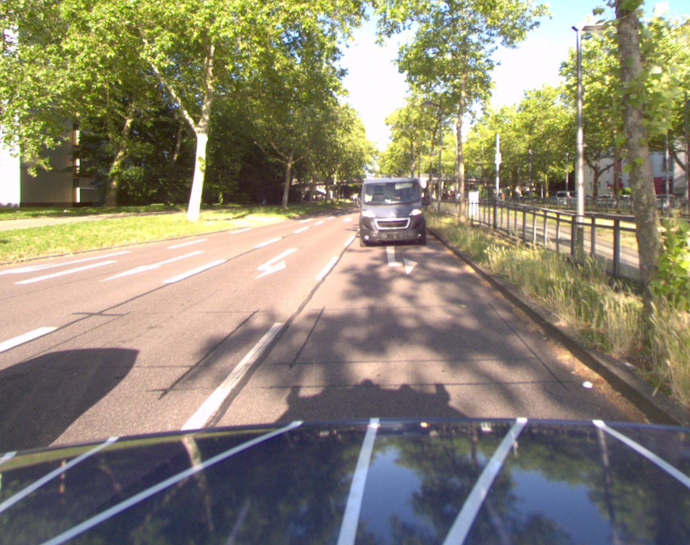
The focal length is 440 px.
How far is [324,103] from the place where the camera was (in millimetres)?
25337

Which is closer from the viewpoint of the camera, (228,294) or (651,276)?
(651,276)

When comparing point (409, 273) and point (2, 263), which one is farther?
point (2, 263)

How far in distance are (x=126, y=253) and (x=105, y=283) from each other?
541 cm

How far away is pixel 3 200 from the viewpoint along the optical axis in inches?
1425

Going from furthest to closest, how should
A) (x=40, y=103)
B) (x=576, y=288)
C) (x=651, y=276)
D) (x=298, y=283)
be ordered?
(x=40, y=103) > (x=298, y=283) > (x=576, y=288) > (x=651, y=276)

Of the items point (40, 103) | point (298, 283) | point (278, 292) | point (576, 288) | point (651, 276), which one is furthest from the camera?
point (40, 103)

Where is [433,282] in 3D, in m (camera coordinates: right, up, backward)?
(1.69, -0.18, -8.30)

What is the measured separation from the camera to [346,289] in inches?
320

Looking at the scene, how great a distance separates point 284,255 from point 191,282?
13.4 feet

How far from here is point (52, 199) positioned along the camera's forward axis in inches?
1575

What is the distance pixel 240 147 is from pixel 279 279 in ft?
129

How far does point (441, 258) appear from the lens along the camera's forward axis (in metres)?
11.2

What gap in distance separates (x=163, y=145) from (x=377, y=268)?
35712 mm

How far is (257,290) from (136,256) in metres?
7.52

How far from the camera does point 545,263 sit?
7869 mm

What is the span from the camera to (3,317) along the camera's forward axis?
24.0 feet

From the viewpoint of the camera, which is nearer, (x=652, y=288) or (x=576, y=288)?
(x=652, y=288)

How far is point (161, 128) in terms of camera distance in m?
37.1

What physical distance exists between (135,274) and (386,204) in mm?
6996

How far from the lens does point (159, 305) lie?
7742 mm

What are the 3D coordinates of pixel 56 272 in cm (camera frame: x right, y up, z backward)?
(-703, 6, -1130)

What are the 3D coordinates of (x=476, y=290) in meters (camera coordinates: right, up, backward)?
(2.26, -0.29, -7.49)
